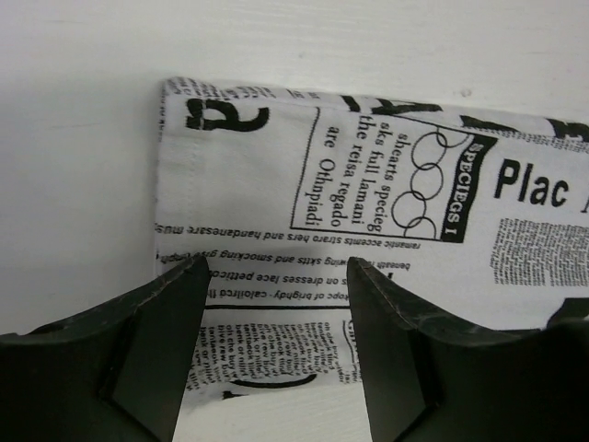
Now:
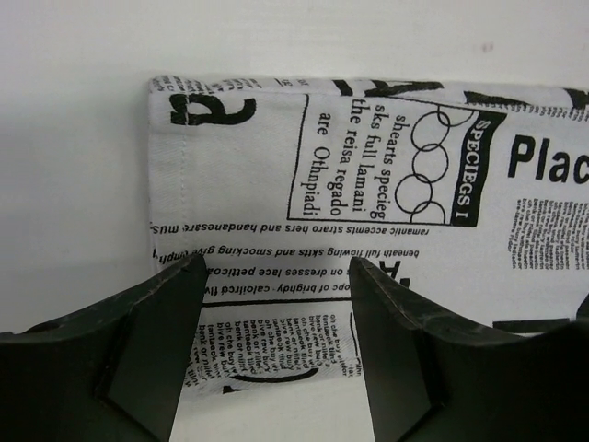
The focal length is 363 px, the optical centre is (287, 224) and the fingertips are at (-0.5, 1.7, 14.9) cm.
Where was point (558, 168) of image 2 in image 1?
[538, 191]
